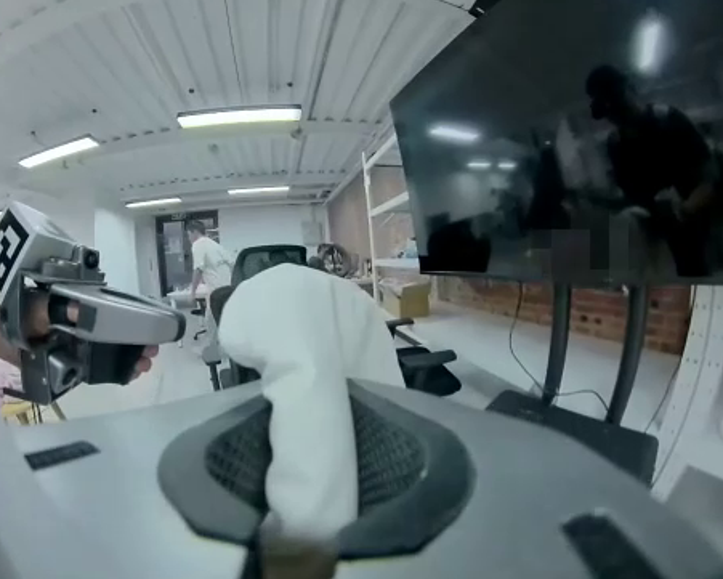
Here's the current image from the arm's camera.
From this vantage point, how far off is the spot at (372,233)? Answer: Maybe 2.08 meters.
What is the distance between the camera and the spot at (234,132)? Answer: Roughly 2.25 meters from the viewpoint.
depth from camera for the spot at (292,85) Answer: Looks like 1.88 meters.
